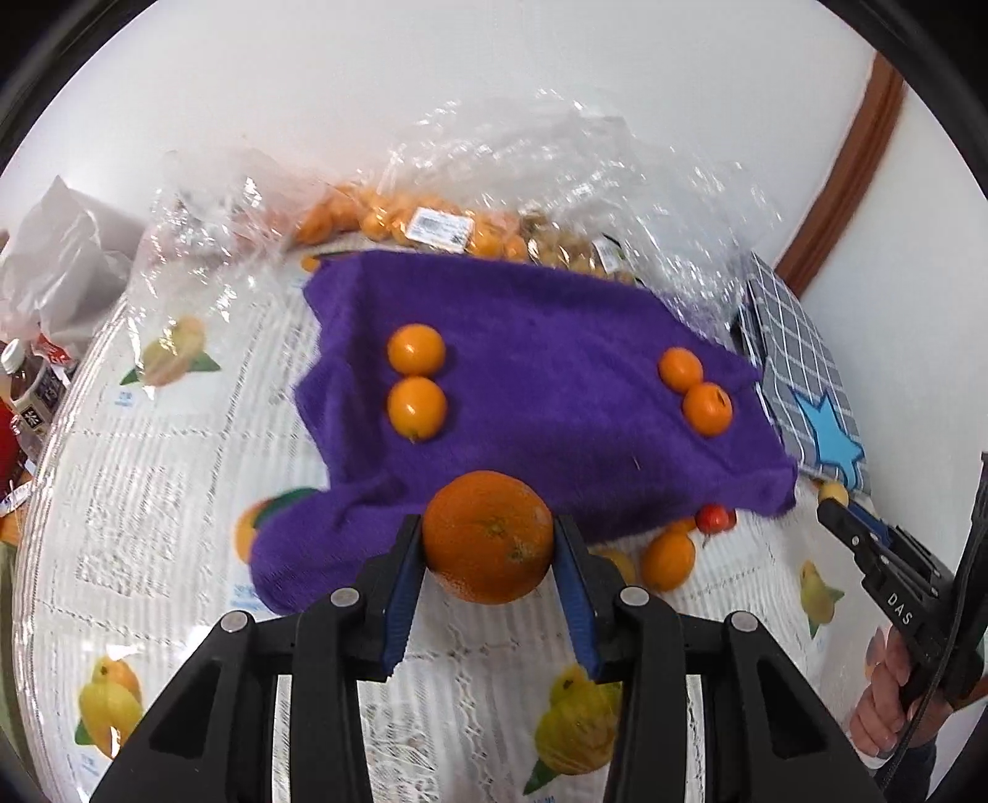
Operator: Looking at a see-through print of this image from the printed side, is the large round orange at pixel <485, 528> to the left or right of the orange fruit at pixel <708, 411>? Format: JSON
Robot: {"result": "left"}
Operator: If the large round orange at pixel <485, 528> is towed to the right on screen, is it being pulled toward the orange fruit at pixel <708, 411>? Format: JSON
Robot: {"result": "yes"}
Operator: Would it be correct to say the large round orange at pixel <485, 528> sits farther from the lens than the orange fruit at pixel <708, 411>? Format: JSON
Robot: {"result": "no"}
